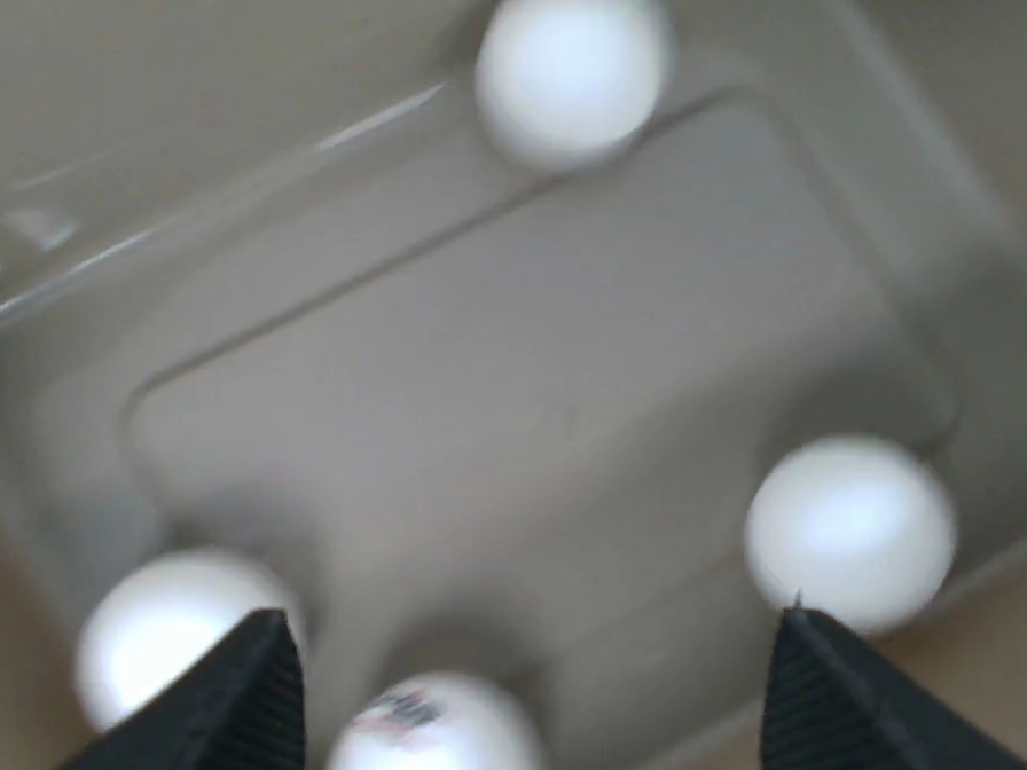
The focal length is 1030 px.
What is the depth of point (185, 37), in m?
0.196
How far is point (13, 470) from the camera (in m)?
0.230
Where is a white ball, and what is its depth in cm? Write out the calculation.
Pixel: (852, 517)
Opposite edges: (754, 498), (952, 562)
Span in pixels = sqrt((952 - 754)^2 + (562 - 498)^2) = 208 px
Physical span ≈ 4.0 cm
Depth = focal length * physical span / span in pixels = 1030 * 4.0 / 208 = 19.8 cm
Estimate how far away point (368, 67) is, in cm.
23.4
